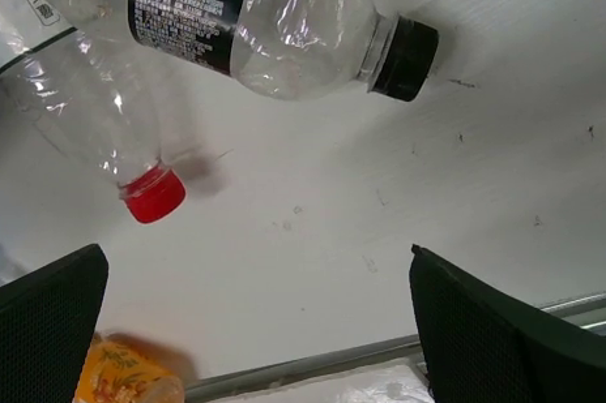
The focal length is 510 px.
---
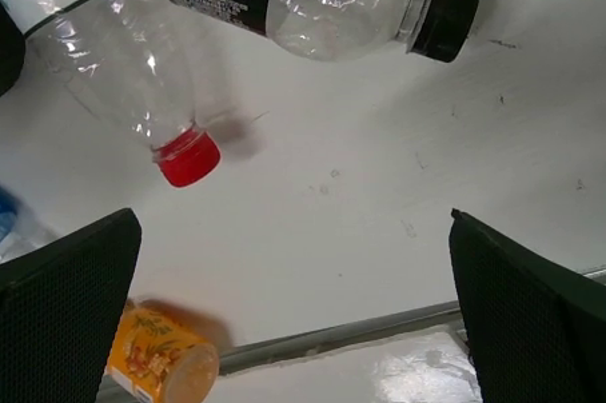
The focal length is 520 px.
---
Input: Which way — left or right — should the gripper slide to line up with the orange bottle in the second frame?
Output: left
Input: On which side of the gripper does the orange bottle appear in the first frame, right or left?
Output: left
